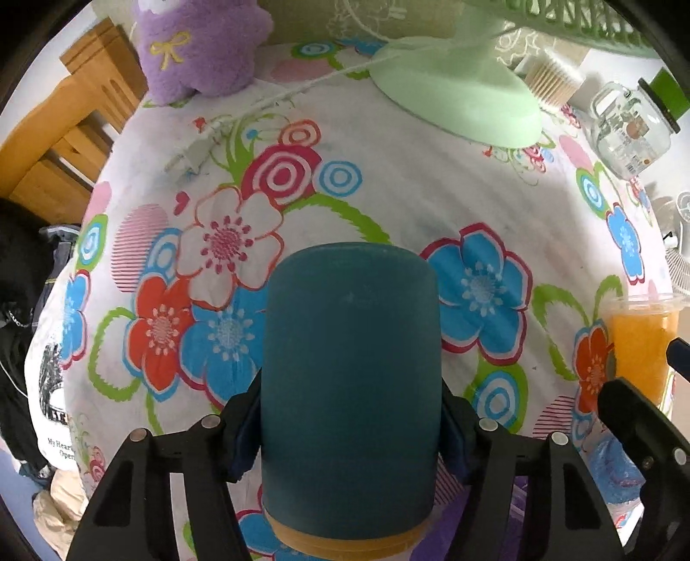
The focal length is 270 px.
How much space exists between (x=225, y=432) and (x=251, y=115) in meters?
0.212

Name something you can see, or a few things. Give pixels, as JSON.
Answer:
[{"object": "yellow rim band", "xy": [349, 544]}, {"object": "wooden chair", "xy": [55, 143]}]

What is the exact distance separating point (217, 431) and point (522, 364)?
159 millimetres

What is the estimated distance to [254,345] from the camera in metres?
0.131

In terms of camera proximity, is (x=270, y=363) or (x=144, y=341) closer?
(x=270, y=363)

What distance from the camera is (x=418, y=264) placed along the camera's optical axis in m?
0.089

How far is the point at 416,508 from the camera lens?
0.067 meters

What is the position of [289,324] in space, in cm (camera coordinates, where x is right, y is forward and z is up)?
(-1.8, 8.2, -0.7)

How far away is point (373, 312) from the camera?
79mm

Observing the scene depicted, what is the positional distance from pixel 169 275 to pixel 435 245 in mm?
161

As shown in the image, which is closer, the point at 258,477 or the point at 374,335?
the point at 374,335

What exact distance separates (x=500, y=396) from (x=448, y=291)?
2.71 inches

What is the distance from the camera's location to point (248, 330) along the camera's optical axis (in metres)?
0.133

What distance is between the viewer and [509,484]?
1.87 inches

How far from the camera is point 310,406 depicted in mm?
74

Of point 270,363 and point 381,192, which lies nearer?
point 270,363

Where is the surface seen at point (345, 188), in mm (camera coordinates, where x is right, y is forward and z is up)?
(-1, 149, 67)

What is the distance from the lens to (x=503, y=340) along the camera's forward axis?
133mm
